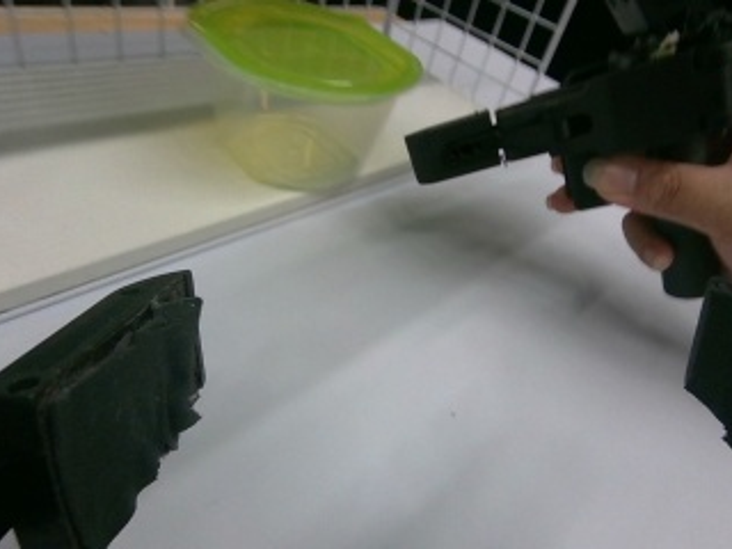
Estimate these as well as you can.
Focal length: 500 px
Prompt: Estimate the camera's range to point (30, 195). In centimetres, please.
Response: 20.9 centimetres

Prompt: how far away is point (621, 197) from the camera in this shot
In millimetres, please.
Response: 198 millimetres

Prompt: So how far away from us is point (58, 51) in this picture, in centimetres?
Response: 29.7 centimetres

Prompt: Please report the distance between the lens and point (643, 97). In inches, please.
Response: 6.9 inches

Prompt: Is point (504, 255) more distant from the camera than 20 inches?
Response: nope

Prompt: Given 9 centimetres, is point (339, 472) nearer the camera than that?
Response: nope

